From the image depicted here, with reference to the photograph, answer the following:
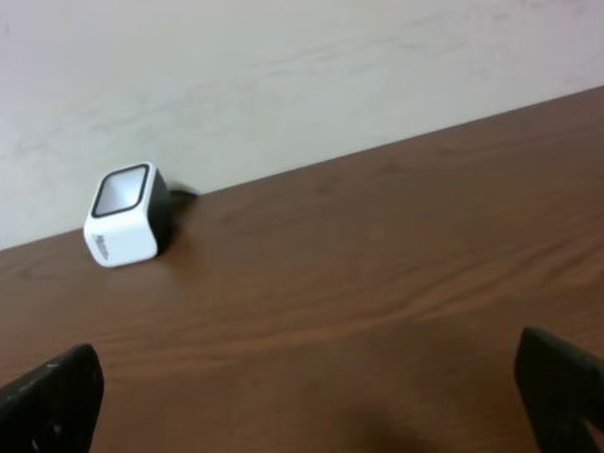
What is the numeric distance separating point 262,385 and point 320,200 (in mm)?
260

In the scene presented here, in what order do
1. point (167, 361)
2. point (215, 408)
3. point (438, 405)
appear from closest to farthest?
point (438, 405) < point (215, 408) < point (167, 361)

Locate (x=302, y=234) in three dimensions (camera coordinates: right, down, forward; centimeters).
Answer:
(0.1, 0.9, 45.1)

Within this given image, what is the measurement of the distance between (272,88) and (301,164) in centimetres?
11.4

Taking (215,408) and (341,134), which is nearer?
(215,408)

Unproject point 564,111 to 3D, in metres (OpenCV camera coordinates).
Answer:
(0.330, -0.145, 0.511)

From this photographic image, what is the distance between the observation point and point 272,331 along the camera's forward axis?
1.109ft

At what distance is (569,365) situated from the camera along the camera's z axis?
0.078 meters

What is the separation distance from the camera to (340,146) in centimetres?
58.2

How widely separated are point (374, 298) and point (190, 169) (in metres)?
0.372

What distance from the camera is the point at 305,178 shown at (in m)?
0.568

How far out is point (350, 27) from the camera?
1.647ft

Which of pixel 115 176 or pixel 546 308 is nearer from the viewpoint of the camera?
pixel 546 308

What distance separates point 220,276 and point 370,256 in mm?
157

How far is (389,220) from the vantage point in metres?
0.426

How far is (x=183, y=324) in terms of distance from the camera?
37.8 cm

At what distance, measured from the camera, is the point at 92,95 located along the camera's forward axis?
1.781 ft
